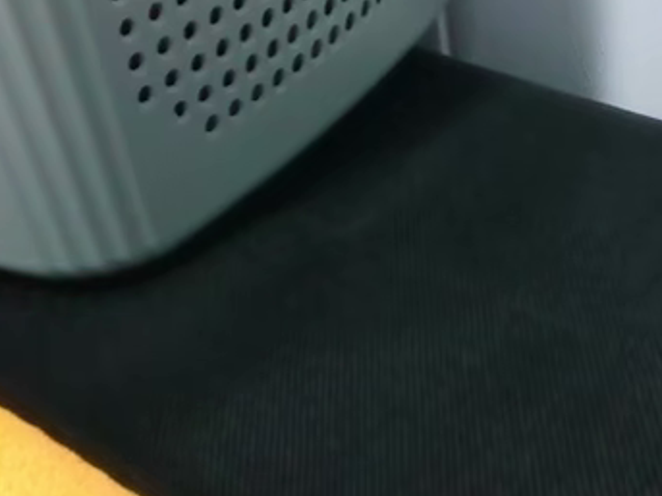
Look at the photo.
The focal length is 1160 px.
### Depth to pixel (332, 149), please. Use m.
0.433 m or so.

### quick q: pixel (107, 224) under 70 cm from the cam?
yes

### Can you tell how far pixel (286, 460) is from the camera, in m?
Estimated at 0.302 m.

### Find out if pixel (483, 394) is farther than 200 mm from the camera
yes

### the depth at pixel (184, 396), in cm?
It's about 32.9 cm away.

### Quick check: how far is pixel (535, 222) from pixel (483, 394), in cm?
approx 8.3 cm

